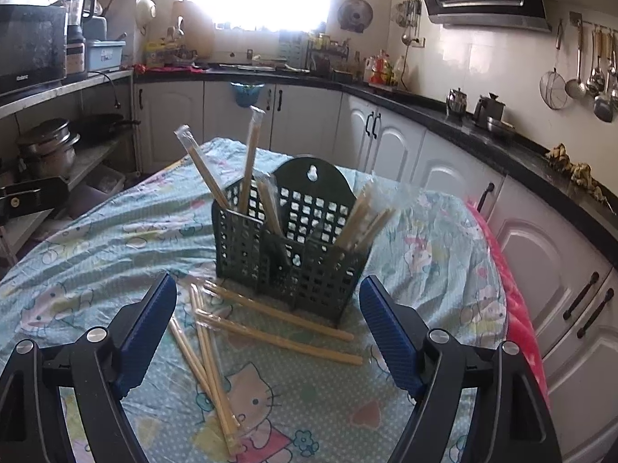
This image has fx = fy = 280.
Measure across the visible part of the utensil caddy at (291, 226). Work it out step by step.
True size ≈ 17.5 cm
Opposite edges: (263, 293), (321, 160)
Size in the image = √((321 − 263)² + (293 − 160)²) = 145 px
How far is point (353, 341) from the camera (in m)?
0.276
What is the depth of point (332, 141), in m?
1.700
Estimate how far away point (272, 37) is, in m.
1.804
